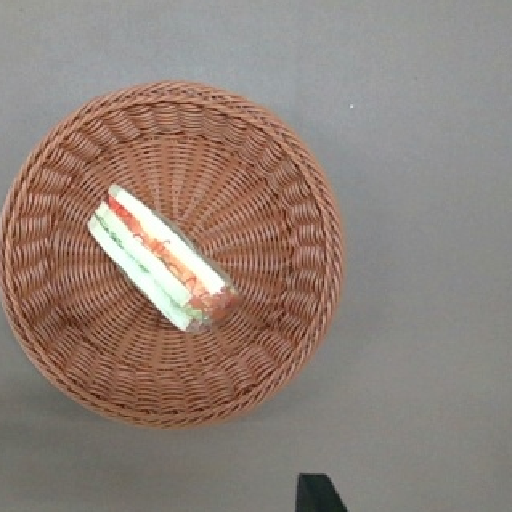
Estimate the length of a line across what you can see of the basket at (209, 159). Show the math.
Actual span ≈ 29.0 cm
Edge pixels: (170, 82), (170, 426)
Span in pixels = 426 - 82 = 344 px
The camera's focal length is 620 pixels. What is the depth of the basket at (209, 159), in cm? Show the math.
Distance from the camera = focal length × actual span / span in pixels = 620 × 29.0 / 344 = 52.3 cm
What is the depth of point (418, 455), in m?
0.612
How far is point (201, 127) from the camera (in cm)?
53.5
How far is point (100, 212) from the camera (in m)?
0.520
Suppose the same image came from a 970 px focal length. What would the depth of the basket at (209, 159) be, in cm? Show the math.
Distance from the camera = focal length × actual span / span in pixels = 970 × 29.0 / 344 = 81.8 cm
